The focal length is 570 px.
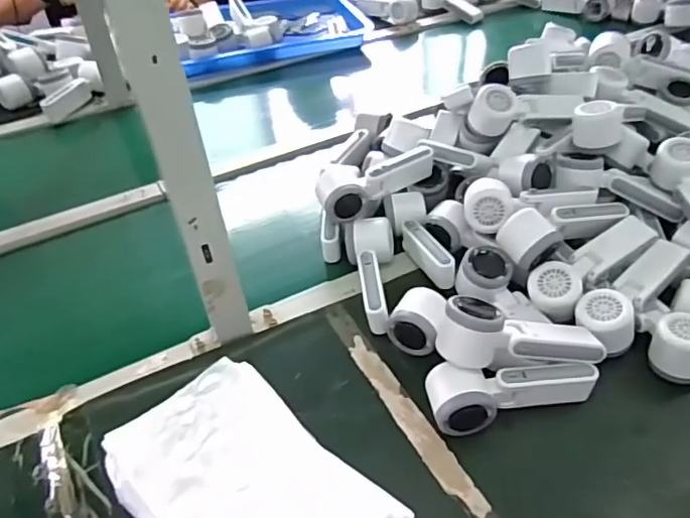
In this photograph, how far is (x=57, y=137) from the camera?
1.138 meters

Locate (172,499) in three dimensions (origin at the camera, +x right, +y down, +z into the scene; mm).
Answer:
(-141, 197, 474)

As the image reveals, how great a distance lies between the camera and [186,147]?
497 millimetres

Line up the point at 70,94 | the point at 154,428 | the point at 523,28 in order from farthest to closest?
the point at 523,28, the point at 70,94, the point at 154,428

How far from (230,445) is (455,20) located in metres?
1.201

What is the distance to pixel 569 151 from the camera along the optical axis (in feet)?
2.491

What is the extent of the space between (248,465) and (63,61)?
99.8cm

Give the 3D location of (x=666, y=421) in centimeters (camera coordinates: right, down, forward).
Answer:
(32.4, 16.4, 56.7)

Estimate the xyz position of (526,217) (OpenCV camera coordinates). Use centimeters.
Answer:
(20.5, -4.7, 64.3)

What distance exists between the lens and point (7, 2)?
4.728 feet

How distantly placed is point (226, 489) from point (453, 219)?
1.342 ft

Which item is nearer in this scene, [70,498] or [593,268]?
[70,498]

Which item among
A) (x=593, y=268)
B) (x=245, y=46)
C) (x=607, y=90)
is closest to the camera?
(x=593, y=268)

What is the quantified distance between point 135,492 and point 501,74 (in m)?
0.721

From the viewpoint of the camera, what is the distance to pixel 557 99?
2.576 ft

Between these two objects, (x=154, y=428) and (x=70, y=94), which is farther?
(x=70, y=94)

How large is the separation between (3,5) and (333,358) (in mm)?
1374

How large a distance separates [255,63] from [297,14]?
0.971 feet

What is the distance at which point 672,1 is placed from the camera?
1.240 m

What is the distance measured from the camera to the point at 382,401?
594mm

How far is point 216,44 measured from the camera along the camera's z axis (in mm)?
1214

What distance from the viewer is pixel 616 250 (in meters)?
0.653
